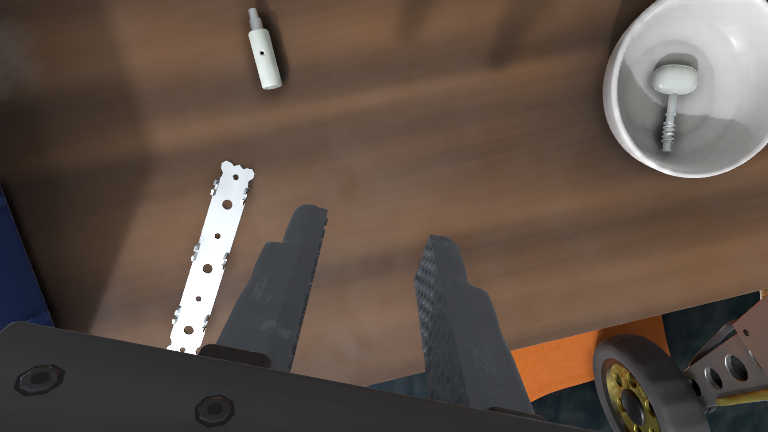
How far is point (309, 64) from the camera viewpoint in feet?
0.69

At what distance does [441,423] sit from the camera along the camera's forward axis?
0.203 feet

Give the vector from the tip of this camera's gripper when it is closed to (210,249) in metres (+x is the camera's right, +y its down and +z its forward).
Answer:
(-0.084, 0.007, 0.067)

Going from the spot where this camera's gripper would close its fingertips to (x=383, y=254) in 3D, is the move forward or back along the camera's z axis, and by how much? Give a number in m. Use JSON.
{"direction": "forward", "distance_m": 0.074}

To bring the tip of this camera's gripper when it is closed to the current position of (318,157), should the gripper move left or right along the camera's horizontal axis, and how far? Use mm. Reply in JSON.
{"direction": "left", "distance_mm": 29}

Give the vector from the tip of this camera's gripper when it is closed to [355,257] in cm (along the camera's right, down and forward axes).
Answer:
(-1.1, 1.1, 7.3)

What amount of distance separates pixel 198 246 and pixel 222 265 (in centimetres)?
1.5

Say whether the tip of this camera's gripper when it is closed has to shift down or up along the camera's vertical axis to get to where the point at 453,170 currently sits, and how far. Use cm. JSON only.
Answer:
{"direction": "up", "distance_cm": 3.4}

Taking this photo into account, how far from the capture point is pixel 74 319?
0.22 meters

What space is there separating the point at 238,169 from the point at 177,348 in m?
0.10

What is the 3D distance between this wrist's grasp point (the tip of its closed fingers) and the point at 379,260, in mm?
75

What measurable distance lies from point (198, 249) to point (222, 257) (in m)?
0.01

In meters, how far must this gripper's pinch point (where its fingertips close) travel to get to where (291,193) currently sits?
0.08

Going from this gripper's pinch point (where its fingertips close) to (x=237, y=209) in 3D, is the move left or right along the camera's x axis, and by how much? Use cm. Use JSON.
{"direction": "left", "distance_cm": 7.0}

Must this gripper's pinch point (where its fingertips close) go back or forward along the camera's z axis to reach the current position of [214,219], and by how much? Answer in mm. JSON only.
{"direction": "forward", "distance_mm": 65}

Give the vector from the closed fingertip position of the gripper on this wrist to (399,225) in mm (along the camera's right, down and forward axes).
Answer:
(12, -5, 72)

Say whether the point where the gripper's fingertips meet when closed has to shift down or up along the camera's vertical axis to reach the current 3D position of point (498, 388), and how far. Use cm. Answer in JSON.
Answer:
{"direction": "down", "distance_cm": 2.5}

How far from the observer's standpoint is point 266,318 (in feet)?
0.29

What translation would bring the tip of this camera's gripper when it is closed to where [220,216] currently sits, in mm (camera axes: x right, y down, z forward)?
(-78, -10, 65)

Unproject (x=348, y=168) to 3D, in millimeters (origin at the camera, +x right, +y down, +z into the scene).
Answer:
(-18, -24, 218)
